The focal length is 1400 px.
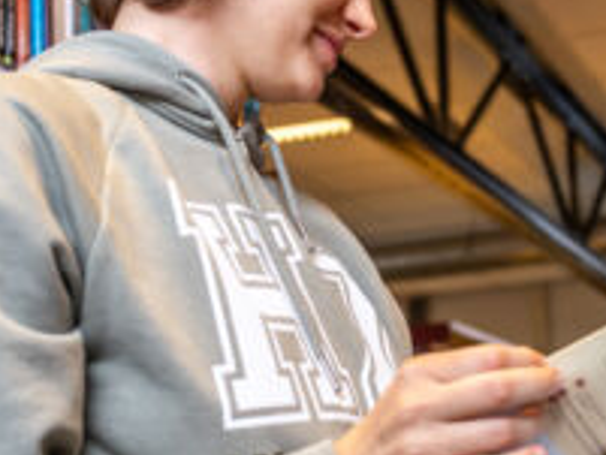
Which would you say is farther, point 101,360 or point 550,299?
point 550,299

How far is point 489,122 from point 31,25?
18.8ft

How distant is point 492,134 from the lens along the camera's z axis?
8.27 metres

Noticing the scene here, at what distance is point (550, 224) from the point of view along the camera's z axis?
7.59 meters

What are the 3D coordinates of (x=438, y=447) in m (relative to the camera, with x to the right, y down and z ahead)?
(0.07, 0.12, 0.74)

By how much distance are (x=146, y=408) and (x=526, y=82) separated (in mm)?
6276

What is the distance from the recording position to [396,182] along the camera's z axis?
9073 millimetres

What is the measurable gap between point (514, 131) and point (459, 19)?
6.32 feet

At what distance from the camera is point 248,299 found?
97 cm

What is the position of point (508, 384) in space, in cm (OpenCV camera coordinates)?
(11, 8, 74)

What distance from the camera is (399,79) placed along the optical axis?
23.9 feet

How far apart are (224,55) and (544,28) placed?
220 inches

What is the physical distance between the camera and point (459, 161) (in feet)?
21.9

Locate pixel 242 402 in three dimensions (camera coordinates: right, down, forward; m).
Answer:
(-0.04, 0.11, 0.91)

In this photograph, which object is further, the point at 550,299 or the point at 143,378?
the point at 550,299

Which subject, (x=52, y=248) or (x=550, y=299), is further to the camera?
(x=550, y=299)

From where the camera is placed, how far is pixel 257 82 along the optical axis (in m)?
1.13

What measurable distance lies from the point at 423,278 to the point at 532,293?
78.4 inches

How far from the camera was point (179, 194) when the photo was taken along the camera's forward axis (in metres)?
0.99

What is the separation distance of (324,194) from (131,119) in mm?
8356

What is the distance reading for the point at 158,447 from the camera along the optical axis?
889 millimetres
